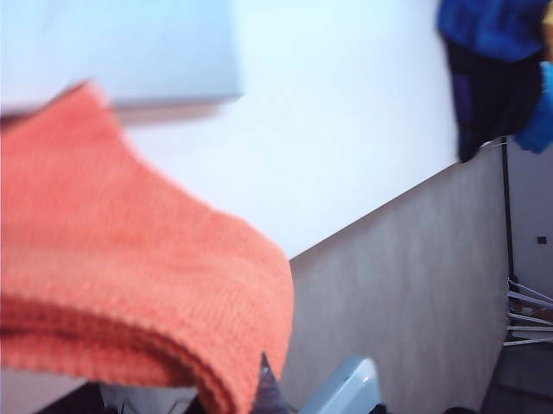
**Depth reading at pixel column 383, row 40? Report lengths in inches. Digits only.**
18.4

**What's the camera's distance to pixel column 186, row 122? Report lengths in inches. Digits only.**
10.0

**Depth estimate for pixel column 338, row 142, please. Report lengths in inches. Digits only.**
15.8

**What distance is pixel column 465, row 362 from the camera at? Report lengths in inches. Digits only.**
126.5

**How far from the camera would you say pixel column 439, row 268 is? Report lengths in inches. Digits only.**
108.2

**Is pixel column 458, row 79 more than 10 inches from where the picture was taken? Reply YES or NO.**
YES

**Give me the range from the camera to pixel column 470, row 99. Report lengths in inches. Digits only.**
26.1

